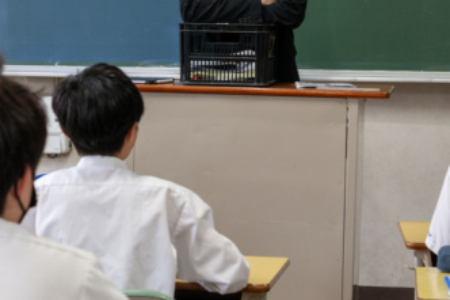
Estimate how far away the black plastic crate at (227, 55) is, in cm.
336.9
